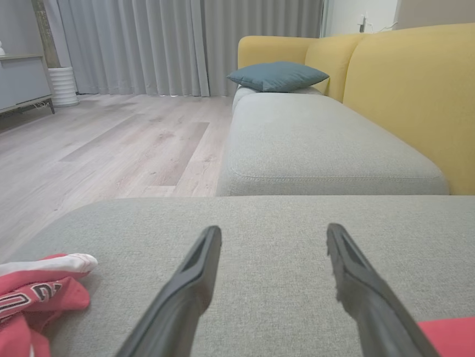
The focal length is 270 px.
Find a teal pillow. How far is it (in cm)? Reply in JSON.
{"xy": [278, 76], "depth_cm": 156.0}
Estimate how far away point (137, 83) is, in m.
3.37
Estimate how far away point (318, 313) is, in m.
0.23
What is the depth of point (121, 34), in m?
3.10
